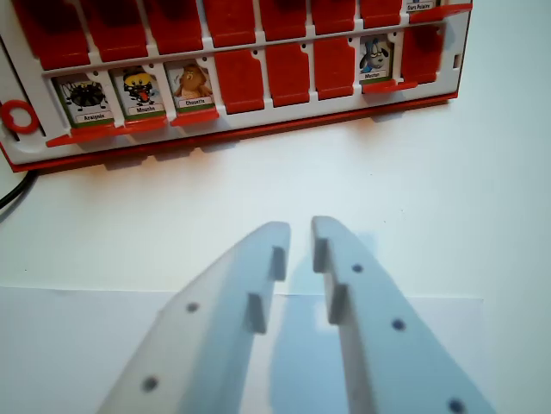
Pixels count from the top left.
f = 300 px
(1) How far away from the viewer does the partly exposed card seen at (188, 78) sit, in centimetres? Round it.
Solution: 19 centimetres
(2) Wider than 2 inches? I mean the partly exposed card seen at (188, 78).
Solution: no
